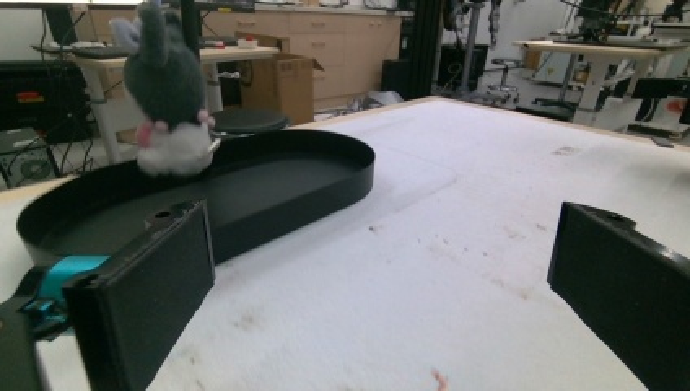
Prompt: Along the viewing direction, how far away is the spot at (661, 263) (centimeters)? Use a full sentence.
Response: The distance between the lens and the spot at (661, 263) is 6.3 cm.

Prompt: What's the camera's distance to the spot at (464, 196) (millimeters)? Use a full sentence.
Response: The camera is separated from the spot at (464, 196) by 347 mm.

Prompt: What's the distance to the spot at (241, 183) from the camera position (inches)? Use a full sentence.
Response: In this image, the depth of the spot at (241, 183) is roughly 13.9 in.

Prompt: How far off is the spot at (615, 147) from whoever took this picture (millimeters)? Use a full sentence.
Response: The spot at (615, 147) has a depth from the camera of 504 mm.

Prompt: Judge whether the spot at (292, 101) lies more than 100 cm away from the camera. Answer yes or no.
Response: Yes.

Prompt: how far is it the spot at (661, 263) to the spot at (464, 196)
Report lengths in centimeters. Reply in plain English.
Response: Straight-line distance, the spot at (661, 263) to the spot at (464, 196): 29.1 cm.

